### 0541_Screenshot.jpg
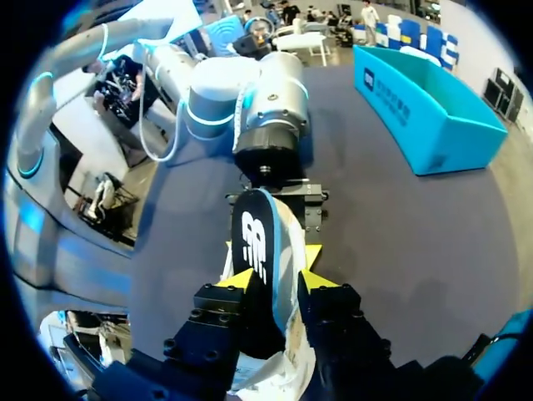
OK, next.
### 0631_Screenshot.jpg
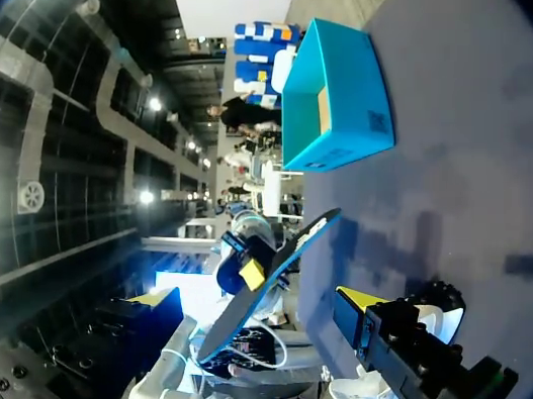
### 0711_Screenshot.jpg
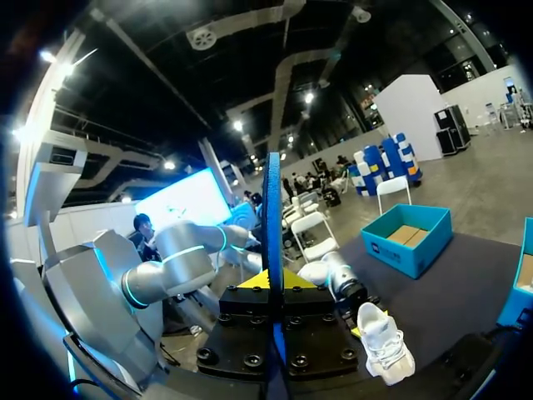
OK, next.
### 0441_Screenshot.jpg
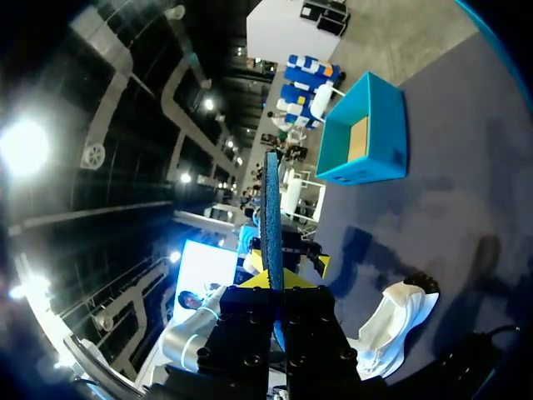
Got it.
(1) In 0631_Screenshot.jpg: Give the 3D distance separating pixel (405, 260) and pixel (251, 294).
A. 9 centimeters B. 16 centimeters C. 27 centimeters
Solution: C. 27 centimeters
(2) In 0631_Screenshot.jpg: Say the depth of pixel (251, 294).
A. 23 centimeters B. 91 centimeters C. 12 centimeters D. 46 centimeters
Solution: A. 23 centimeters
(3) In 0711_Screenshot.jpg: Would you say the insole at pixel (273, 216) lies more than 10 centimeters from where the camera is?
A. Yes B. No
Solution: B. No
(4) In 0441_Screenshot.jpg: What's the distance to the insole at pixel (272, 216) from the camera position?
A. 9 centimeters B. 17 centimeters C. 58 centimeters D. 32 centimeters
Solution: A. 9 centimeters
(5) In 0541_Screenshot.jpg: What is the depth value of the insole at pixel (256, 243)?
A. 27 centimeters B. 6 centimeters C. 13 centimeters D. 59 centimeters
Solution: C. 13 centimeters
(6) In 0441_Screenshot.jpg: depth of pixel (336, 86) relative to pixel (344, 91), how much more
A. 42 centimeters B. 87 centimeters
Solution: A. 42 centimeters
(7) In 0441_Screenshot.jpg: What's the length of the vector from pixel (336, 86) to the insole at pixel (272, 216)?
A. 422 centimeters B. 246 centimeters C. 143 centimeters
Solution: A. 422 centimeters
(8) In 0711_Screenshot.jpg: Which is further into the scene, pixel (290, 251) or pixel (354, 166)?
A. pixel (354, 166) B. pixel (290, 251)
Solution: A. pixel (354, 166)
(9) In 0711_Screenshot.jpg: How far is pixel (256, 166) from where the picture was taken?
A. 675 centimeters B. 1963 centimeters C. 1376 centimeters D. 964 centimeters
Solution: A. 675 centimeters
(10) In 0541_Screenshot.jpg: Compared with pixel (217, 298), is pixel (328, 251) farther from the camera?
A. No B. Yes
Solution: B. Yes
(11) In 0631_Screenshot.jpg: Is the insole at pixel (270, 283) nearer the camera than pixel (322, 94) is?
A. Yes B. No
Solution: A. Yes
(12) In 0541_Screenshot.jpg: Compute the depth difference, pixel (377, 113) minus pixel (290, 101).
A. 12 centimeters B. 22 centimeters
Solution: A. 12 centimeters
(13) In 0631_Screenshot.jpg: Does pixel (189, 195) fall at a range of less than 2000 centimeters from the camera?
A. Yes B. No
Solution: A. Yes
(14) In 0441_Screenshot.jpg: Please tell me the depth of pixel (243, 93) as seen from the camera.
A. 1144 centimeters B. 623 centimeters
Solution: B. 623 centimeters
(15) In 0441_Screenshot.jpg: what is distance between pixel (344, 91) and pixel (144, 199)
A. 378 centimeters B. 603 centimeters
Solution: B. 603 centimeters
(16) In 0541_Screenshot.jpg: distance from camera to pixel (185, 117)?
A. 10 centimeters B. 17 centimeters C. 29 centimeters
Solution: C. 29 centimeters
